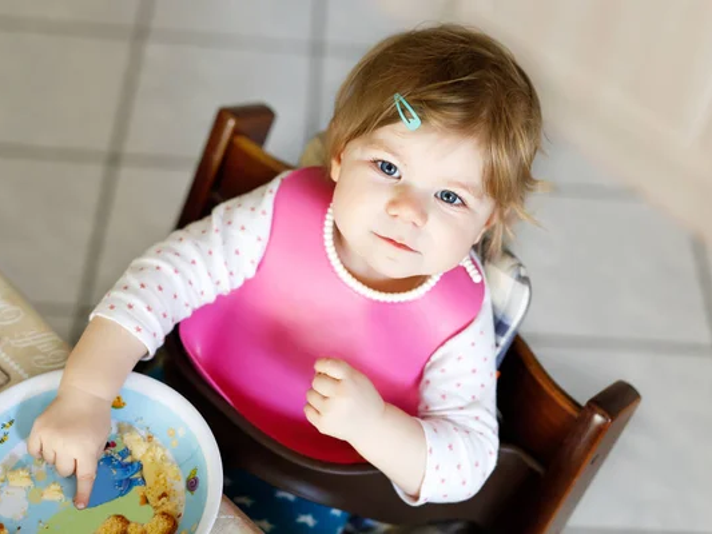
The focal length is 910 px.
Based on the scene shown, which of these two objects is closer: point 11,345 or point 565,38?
point 11,345

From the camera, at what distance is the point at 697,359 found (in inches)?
62.2

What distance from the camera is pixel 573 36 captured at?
1807 millimetres

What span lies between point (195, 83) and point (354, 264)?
1113mm

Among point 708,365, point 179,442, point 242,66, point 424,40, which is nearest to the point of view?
point 179,442

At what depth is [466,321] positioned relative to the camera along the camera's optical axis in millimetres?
866

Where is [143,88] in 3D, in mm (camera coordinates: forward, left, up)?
(1863, 433, 364)

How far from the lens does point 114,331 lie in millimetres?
735

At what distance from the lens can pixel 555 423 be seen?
85cm

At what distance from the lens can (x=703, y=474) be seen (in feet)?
4.74

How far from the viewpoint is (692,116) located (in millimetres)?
1668

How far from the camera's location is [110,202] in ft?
5.46

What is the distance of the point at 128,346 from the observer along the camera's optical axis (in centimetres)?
73

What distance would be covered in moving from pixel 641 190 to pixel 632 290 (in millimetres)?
265

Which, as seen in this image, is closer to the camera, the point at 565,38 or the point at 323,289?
the point at 323,289

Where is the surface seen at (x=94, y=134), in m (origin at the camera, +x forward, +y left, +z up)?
(1.77, 0.51, 0.26)

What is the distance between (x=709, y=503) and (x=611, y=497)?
0.51 feet

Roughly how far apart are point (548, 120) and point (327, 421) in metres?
1.38

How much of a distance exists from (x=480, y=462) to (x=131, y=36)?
147 centimetres

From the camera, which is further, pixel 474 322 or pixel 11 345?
pixel 474 322

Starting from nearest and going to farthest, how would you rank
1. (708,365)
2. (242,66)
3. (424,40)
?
(424,40) < (708,365) < (242,66)

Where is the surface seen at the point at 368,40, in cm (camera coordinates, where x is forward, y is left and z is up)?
(204, -3, 51)

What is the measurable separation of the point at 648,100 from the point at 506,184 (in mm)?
1063
